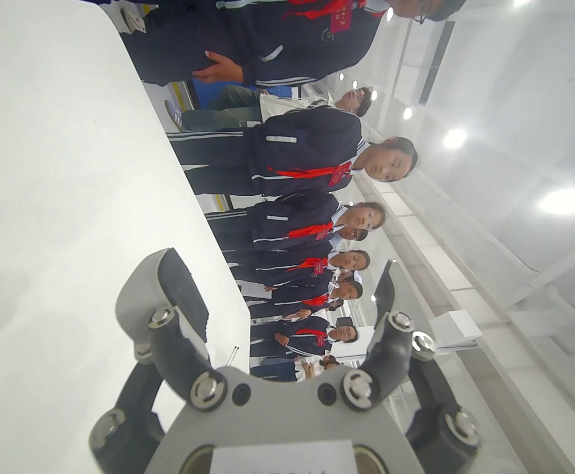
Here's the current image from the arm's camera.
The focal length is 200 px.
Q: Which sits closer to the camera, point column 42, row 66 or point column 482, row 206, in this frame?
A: point column 42, row 66
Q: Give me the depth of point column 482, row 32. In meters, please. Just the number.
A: 2.09
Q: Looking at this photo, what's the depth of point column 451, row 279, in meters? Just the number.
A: 2.68
